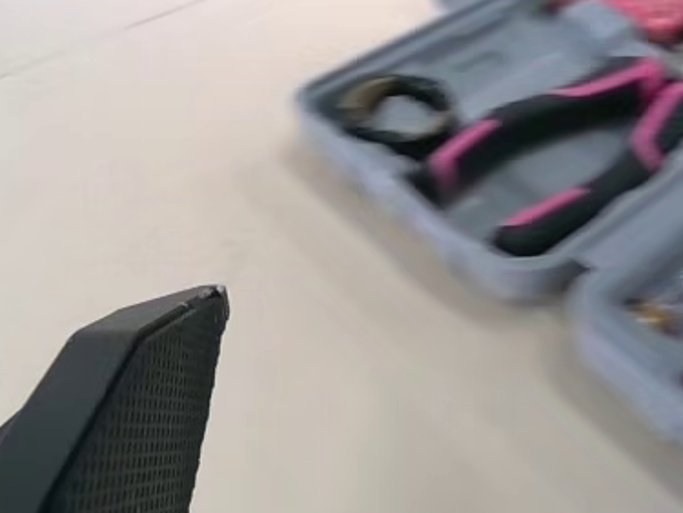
In this image, the depth of point (186, 368) is roughly 9cm.
In this image, the depth of point (529, 275) is roughly 19cm.
In this image, the depth of point (647, 144) is roughly 21cm.
In this image, the depth of point (110, 331) is roughly 8cm.
